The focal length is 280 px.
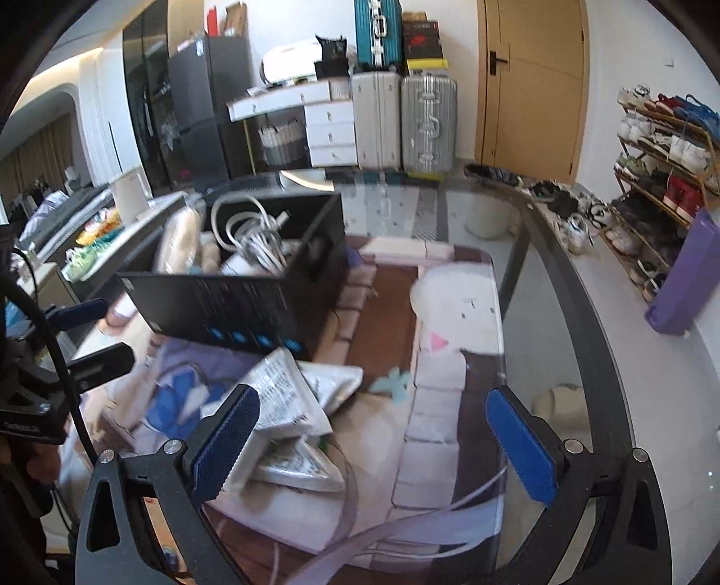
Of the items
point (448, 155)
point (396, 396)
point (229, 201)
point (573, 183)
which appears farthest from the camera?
point (573, 183)

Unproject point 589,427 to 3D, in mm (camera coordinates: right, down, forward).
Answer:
(152, 82, 137)

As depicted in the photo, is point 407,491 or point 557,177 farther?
point 557,177

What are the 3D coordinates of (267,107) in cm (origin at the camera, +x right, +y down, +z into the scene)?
(-76.5, -147.5, 147.3)

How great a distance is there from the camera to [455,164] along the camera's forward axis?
1876 mm

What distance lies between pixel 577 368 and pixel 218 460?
23.5 cm

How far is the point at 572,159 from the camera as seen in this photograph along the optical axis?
1639mm

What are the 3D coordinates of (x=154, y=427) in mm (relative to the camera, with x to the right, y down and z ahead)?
(-162, 86, 142)

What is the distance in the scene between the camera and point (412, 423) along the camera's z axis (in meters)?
0.15

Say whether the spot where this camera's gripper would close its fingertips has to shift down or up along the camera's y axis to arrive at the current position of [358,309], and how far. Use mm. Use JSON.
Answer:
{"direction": "up", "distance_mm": 38}

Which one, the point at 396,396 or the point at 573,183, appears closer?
the point at 396,396

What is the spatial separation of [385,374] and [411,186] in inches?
16.52

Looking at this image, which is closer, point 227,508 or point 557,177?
point 227,508

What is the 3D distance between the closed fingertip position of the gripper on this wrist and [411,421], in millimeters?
43

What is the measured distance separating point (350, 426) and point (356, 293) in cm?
11.7

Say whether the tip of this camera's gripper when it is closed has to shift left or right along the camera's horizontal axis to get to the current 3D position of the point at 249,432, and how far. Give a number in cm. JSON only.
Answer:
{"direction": "left", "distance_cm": 5.0}

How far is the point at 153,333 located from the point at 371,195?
40.2 cm

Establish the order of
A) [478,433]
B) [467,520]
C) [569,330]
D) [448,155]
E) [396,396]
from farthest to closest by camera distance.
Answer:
[448,155]
[569,330]
[396,396]
[478,433]
[467,520]

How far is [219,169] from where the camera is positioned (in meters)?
1.85

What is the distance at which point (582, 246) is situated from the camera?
110.8 centimetres

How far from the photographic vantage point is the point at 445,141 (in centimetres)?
147.7

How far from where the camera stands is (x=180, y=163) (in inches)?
74.85

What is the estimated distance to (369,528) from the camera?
0.11m

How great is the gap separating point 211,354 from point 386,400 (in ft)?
0.46

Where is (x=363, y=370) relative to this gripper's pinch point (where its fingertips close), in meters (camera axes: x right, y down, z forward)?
(-0.008, 0.002, 0.051)

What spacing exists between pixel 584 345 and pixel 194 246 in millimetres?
342

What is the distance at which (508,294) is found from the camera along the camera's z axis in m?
0.23
